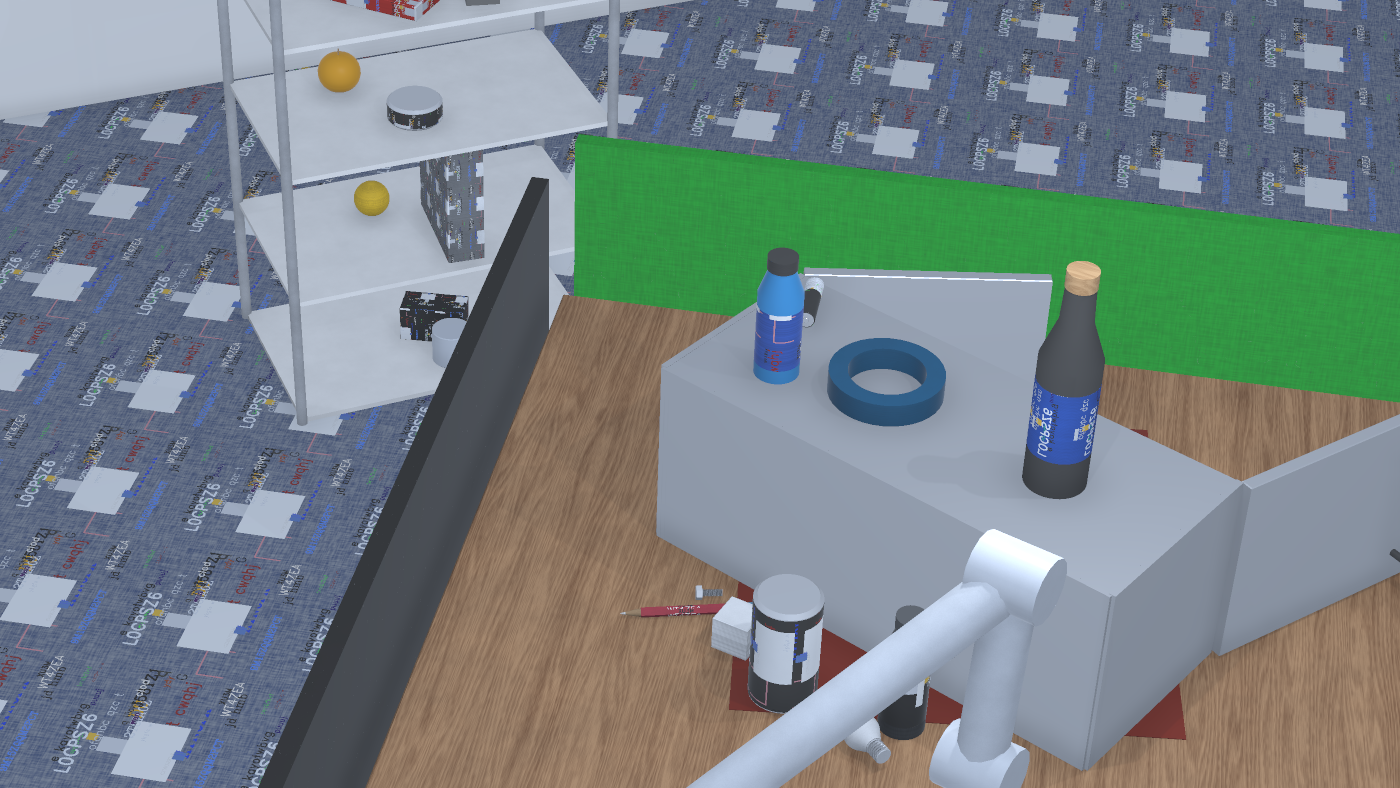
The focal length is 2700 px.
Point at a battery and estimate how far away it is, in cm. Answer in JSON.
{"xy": [812, 300], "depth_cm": 269.0}
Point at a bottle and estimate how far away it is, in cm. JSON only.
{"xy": [1066, 392], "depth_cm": 240.0}
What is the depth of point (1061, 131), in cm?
504.3
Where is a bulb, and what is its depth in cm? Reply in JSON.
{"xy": [869, 741], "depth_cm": 246.9}
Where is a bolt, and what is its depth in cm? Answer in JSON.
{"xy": [707, 592], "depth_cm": 265.9}
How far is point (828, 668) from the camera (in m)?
2.58
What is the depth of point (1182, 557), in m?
2.45
